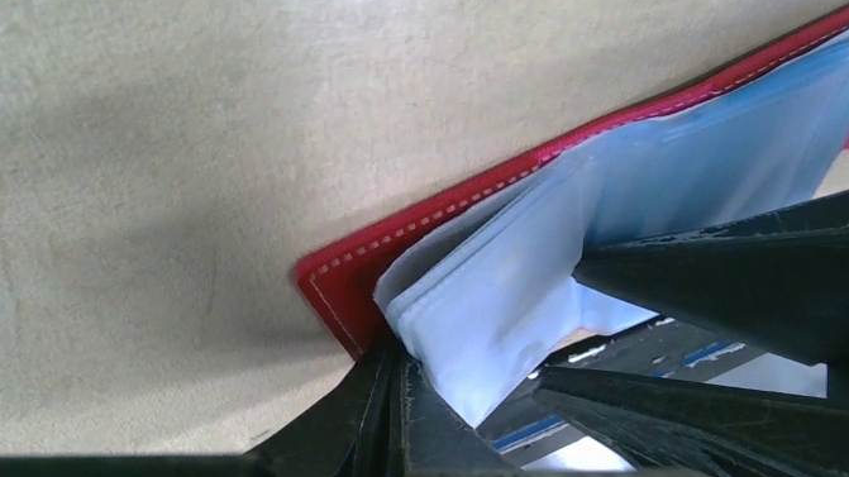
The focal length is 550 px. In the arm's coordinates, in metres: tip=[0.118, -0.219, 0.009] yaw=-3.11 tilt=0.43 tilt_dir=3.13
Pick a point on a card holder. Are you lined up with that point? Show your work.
Card holder: pixel (696, 168)
Going straight down, the gripper lands at: (386, 337)
Error right in the image ≈ 0.086 m
Error up in the image ≈ 0.037 m
Image right, in the arm's axes = (cos(yaw), sin(yaw)) = (cos(-3.11), sin(-3.11)) = (-1.000, -0.032)
Image up, in the arm's axes = (-sin(yaw), cos(yaw)) = (0.032, -1.000)
Move = error right × image right + error up × image up = 0.086 × (-1.000, -0.032) + 0.037 × (0.032, -1.000) = (-0.085, -0.040) m
Goal = tip + move = (0.118, -0.219) + (-0.085, -0.040) = (0.033, -0.259) m
Length of the move = √((-0.085)² + (-0.040)²) = 0.094 m
Lined up (within 0.02 m)? 0.094 ≥ 0.02, so no
